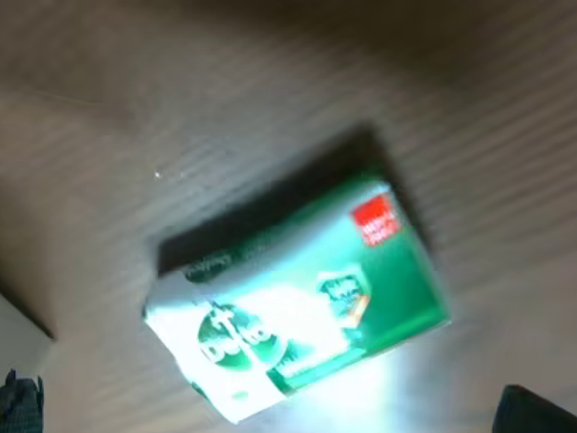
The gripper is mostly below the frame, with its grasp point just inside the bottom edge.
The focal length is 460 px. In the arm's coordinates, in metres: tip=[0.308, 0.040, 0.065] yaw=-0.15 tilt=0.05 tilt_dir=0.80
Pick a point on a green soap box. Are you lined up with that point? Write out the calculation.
Green soap box: at (301, 301)
Where the gripper would land: (263, 306)
Gap right in the image ≈ 0.012 m
Gap up in the image ≈ 0.001 m
Image right, in the arm's axes = (cos(yaw), sin(yaw)) = (cos(-0.15), sin(-0.15)) = (0.989, -0.149)
Image up, in the arm's axes = (-sin(yaw), cos(yaw)) = (0.149, 0.989)
Move = gap right × image right + gap up × image up = 0.012 × (0.989, -0.149) + 0.001 × (0.149, 0.989) = (0.012, -0.001) m
Goal = tip + move = (0.308, 0.040) + (0.012, -0.001) = (0.320, 0.039) m
Length of the move = √(0.012² + (-0.001)²) = 0.012 m
Lined up (within 0.02 m)? 0.012 < 0.02, so yes
